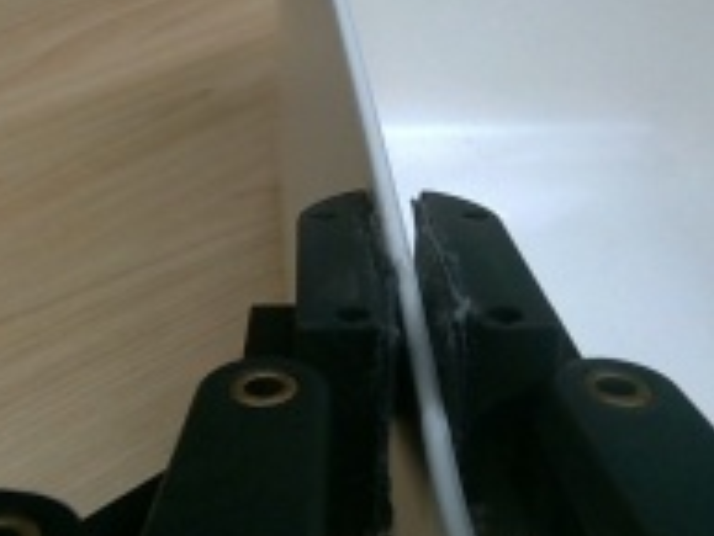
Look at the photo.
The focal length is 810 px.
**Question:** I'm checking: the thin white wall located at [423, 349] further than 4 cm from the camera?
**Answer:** yes

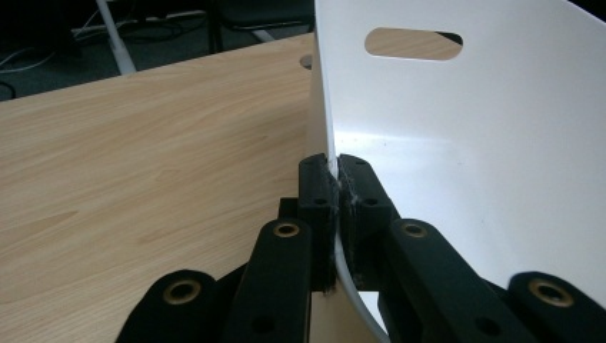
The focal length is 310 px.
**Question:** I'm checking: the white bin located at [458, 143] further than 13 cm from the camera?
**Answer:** yes

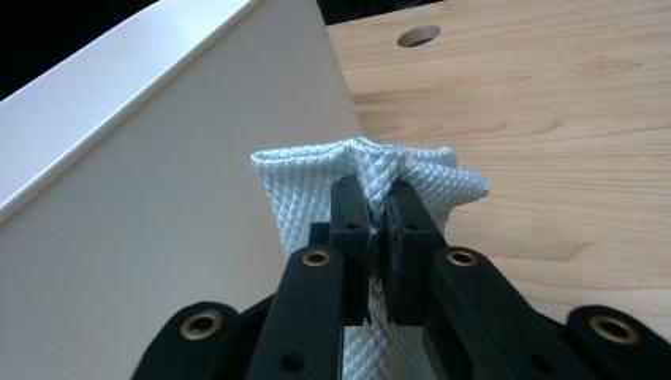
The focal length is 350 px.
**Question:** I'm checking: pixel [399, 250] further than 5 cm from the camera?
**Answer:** yes

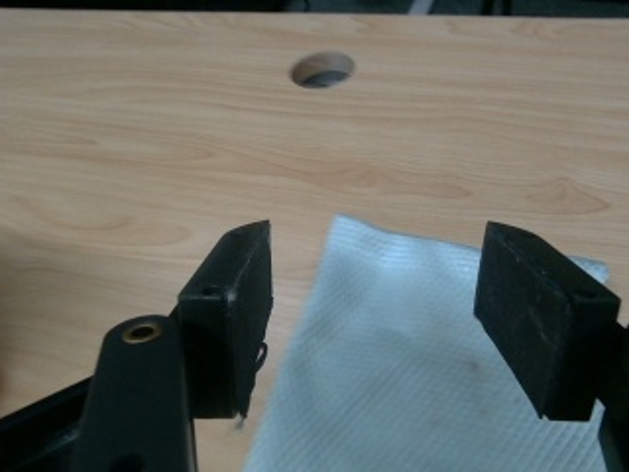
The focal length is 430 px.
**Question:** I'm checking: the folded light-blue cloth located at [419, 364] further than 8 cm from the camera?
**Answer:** yes

